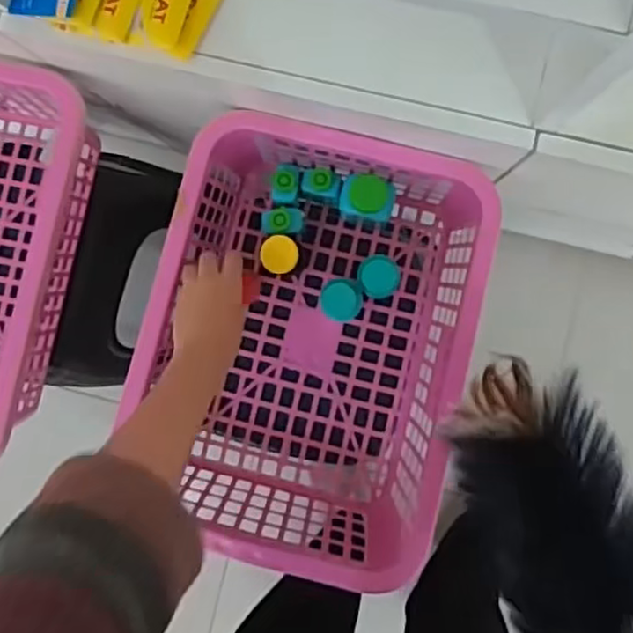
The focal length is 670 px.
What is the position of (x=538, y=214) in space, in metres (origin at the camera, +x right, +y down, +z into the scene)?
(0.367, -0.172, 1.082)

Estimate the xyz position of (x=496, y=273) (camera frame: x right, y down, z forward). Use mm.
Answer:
(352, -90, 1297)

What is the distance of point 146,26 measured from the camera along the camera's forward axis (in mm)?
551

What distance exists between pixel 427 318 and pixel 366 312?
7.0 cm

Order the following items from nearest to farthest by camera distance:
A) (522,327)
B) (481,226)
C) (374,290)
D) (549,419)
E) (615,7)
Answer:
(615,7) < (549,419) < (481,226) < (374,290) < (522,327)

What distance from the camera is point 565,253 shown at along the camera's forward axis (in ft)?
4.028

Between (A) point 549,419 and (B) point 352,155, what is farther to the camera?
(B) point 352,155

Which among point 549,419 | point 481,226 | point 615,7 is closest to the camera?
point 615,7

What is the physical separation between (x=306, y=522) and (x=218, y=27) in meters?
0.496

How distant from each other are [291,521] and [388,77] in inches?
17.88

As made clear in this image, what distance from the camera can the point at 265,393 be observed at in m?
0.808

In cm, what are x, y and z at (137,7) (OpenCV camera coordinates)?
(-15.6, -27.0, 55.2)

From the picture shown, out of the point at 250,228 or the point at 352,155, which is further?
the point at 250,228

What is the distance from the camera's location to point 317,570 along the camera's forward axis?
0.668 m

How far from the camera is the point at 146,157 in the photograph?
1.229 metres

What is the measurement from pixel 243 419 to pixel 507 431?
1.413 ft

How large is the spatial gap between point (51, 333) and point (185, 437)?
0.333 m

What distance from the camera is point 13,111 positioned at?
803 millimetres

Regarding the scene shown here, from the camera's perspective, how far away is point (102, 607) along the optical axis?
1.217 feet

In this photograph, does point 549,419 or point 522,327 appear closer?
point 549,419

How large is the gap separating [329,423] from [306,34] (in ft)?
1.455

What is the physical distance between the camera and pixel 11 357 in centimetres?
70.6

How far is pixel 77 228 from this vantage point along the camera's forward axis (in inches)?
31.96
